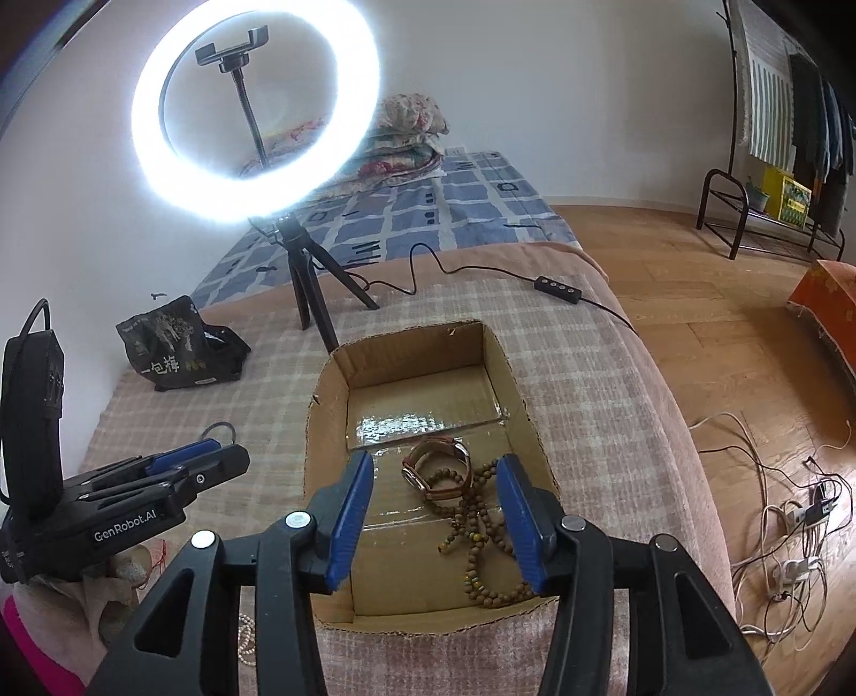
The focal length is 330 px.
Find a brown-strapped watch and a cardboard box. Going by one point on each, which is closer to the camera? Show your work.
Brown-strapped watch: pixel (435, 443), depth ≈ 28.7 cm
Cardboard box: pixel (390, 390), depth ≈ 35.4 cm
Depths: 28.7 < 35.4
Answer: brown-strapped watch
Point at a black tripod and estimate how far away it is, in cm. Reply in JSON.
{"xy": [289, 233], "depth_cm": 32.5}
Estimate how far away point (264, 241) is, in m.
0.870
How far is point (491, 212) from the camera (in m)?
0.709
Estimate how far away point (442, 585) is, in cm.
21.3
